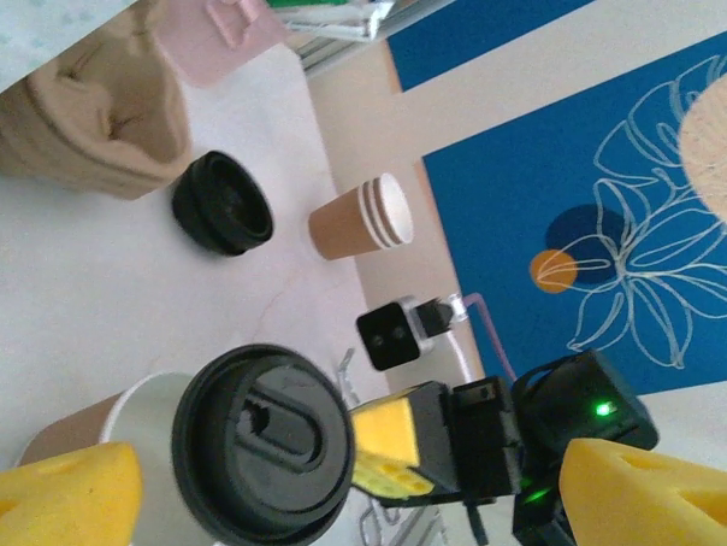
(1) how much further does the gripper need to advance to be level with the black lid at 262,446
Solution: 7 cm
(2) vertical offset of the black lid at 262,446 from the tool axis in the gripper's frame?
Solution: down by 7 cm
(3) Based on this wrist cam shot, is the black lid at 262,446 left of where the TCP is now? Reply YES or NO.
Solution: YES
